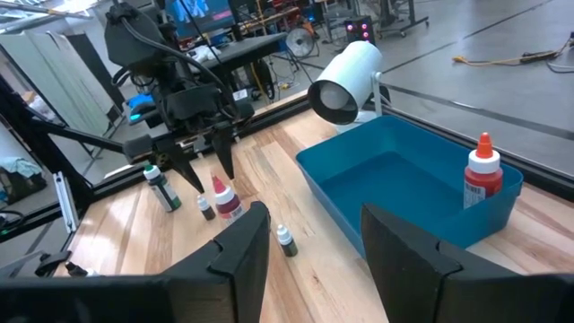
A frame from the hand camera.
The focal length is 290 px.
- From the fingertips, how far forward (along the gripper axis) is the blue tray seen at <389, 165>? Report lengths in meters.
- 0.374 m
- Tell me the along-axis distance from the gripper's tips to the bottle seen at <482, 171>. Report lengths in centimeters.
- 18.6 cm
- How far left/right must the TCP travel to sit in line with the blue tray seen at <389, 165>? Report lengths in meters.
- 0.164 m right
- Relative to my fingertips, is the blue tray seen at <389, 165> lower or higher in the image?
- higher
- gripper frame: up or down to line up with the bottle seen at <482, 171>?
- down
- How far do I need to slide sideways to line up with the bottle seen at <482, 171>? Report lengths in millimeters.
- 193 mm right
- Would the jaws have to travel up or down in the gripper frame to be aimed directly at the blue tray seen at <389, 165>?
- down
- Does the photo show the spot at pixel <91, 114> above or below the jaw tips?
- above
